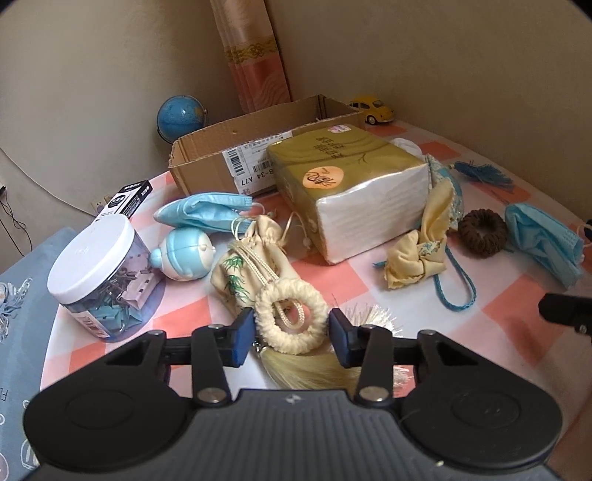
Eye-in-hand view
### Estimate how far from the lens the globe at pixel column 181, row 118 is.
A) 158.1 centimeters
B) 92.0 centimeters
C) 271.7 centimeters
B)

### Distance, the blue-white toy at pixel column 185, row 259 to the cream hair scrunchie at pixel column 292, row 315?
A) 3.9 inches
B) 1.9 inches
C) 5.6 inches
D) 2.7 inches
A)

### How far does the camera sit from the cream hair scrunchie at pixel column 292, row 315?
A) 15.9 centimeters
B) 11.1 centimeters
A)

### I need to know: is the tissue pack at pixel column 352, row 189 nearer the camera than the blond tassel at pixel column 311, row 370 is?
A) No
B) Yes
A)

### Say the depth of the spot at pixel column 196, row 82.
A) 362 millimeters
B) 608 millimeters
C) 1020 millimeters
C)

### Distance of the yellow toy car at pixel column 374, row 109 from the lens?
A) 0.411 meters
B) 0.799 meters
A)

